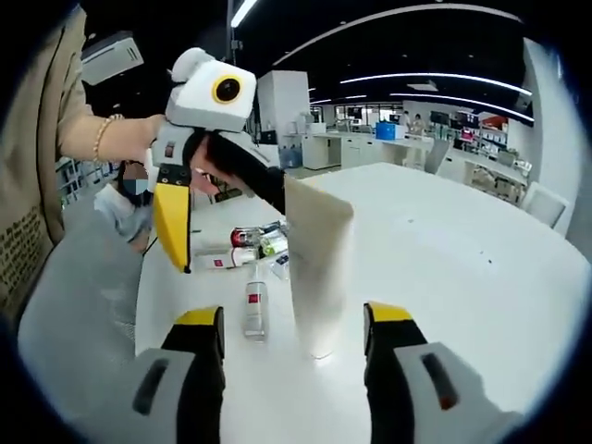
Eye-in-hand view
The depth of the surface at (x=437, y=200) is 0.505 metres.
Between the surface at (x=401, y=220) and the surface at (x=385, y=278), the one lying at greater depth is the surface at (x=401, y=220).
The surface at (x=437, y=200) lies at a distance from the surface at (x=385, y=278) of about 0.432 metres.
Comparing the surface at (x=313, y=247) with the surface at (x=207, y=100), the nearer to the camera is the surface at (x=313, y=247).
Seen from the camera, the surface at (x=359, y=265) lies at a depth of 0.305 metres.
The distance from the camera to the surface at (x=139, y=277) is 0.310 metres.
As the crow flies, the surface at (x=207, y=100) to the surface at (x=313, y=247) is 0.144 metres.
